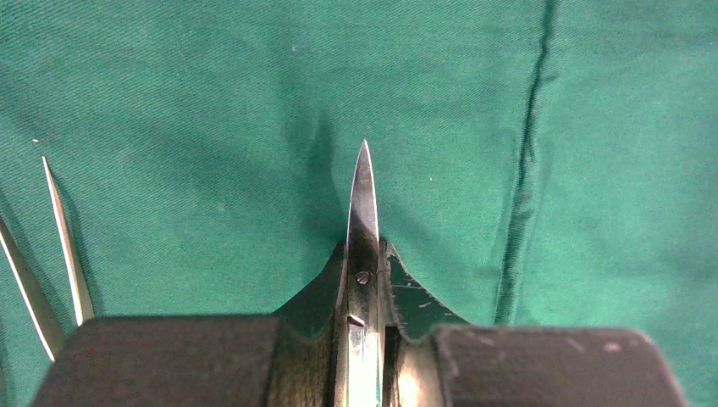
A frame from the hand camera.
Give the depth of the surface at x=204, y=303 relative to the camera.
13.9 cm
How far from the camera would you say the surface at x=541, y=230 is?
17.8 cm
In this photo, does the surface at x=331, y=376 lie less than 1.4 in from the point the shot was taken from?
no
